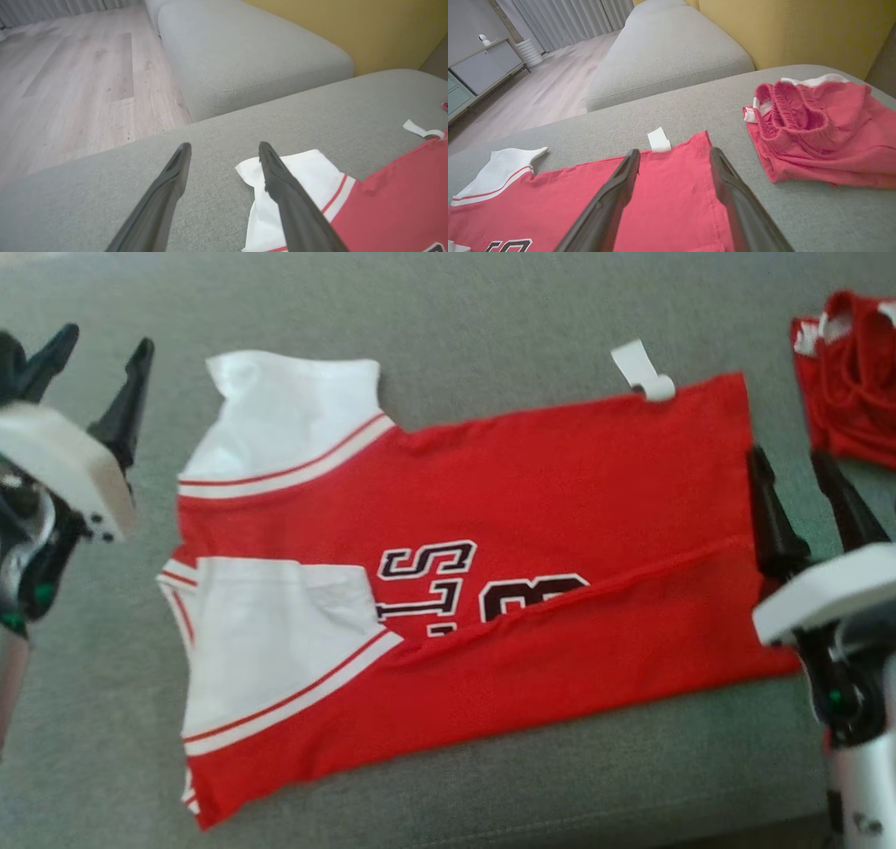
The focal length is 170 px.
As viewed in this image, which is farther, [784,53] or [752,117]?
[784,53]

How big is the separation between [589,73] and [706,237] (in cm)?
198.3

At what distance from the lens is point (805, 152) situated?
0.548 feet

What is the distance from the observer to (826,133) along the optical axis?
5.82 inches

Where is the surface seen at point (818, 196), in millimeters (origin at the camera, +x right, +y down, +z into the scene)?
(141, 54, 161)

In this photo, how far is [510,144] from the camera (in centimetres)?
36.7

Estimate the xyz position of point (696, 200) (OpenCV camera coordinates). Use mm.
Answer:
(25, 63, 179)

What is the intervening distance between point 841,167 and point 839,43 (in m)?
0.44

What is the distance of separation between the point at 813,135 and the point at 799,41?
0.38 m

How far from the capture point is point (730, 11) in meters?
0.64

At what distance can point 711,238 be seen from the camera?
0.504 feet

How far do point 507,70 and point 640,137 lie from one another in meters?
2.87

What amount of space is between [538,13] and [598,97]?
3727mm

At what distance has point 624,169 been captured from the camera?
0.09m

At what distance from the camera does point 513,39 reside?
2504 millimetres

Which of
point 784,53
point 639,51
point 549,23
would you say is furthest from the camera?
point 549,23

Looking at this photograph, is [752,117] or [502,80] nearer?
[752,117]

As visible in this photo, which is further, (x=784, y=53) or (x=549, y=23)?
(x=549, y=23)

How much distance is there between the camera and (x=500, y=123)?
1442 millimetres

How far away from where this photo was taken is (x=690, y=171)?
0.659ft

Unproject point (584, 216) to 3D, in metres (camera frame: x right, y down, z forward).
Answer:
(-0.033, 0.029, 0.064)

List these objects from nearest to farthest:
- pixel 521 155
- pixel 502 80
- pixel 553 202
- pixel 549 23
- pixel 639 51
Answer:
1. pixel 553 202
2. pixel 521 155
3. pixel 639 51
4. pixel 502 80
5. pixel 549 23

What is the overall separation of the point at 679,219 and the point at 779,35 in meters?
0.49
